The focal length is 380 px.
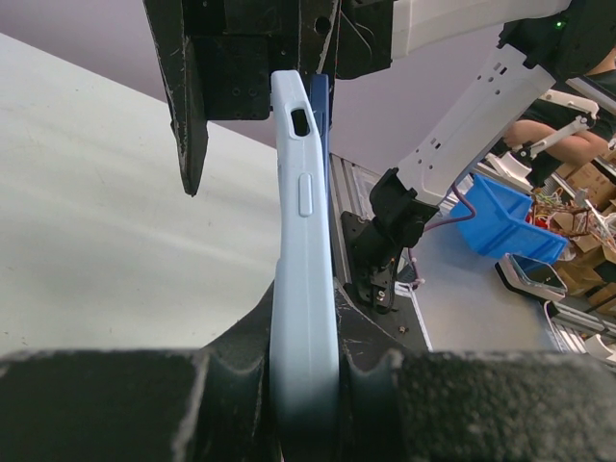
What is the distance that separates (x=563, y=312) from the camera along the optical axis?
78.4 centimetres

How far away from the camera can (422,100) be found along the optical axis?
0.750 metres

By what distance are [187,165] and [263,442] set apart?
0.140m

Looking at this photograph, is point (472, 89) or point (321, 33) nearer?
point (321, 33)

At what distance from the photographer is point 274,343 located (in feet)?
0.247

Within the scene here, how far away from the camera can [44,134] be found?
465 mm

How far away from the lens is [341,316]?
98 mm

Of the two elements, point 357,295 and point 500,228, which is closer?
point 357,295

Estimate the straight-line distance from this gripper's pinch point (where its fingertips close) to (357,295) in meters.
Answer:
0.386

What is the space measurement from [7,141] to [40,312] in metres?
0.239

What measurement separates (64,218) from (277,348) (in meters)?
0.410

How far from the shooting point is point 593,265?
355.6 cm

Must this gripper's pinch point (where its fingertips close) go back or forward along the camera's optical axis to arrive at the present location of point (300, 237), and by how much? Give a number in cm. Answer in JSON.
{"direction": "back", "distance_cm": 6.1}

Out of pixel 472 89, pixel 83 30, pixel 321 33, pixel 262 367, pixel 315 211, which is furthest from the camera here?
pixel 83 30

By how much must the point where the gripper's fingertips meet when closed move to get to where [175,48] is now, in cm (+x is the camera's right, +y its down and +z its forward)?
(-6.5, -10.9, 3.4)

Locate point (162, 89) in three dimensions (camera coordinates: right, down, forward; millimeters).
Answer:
(-281, -273, 704)

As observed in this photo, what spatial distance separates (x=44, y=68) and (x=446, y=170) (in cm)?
60.1

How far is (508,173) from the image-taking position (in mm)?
1384

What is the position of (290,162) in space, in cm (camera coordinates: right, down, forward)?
(-0.6, -2.0, 10.5)

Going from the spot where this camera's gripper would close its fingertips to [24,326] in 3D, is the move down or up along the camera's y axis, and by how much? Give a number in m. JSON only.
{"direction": "down", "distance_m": 0.058}

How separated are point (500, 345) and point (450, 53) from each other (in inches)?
20.76

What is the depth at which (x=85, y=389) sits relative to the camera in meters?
0.032

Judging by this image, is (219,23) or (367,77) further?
(367,77)

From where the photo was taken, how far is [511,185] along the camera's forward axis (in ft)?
4.463

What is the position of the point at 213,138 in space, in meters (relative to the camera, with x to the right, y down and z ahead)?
(-0.171, -0.167, 0.652)

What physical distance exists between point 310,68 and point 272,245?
35.5 cm

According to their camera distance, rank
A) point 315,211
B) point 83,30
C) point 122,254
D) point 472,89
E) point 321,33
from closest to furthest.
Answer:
point 315,211 → point 321,33 → point 122,254 → point 472,89 → point 83,30
